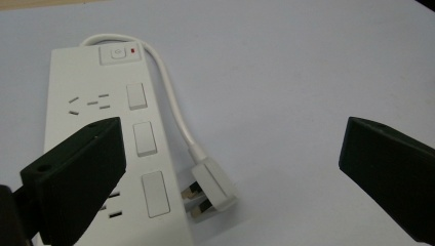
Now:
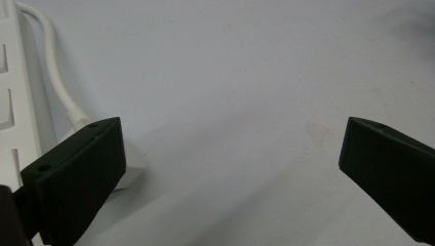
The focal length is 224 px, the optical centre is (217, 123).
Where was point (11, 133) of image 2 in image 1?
[156, 158]
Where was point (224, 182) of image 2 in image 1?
[295, 218]
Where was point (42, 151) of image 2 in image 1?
[176, 175]
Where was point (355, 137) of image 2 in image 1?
on the gripper
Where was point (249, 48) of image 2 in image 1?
[316, 101]
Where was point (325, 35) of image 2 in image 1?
[382, 94]
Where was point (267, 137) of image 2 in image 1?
[329, 185]
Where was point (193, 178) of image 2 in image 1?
[272, 210]
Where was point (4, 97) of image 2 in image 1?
[148, 128]
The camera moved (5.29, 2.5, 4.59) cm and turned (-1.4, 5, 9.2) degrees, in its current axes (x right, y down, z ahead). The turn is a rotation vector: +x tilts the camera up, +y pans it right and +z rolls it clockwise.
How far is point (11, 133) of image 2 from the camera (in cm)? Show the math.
Same point in image 1: (156, 158)
Lens distortion: small
With the camera's turn undone = (156, 158) rotated by (1.4, -5, -9.2) degrees = (141, 164)
Shift in x = 141 − 11 = 130 px
Pixels from centre = 141 − 217 = -76 px
Depth = (focal length × move right − pixels from centre × move ahead) ÷ shift = (224 × 5.29 − (-76) × 4.59) ÷ 130 = (1184.96 − (-348.84)) ÷ 130 = 1533.8 ÷ 130 = 11.8 cm
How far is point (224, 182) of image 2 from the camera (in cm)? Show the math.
Same point in image 1: (295, 218)
Lens distortion: small
With the camera's turn undone = (295, 218) rotated by (1.4, -5, -9.2) degrees = (286, 197)
Shift in x = 286 − 224 = 62 px
Pixels from centre = 286 − 217 = 69 px
Depth = (focal length × move right − pixels from centre × move ahead) ÷ shift = (224 × 5.29 − 69 × 4.59) ÷ 62 = (1184.96 − 316.71) ÷ 62 = 868.25 ÷ 62 = 14.0 cm
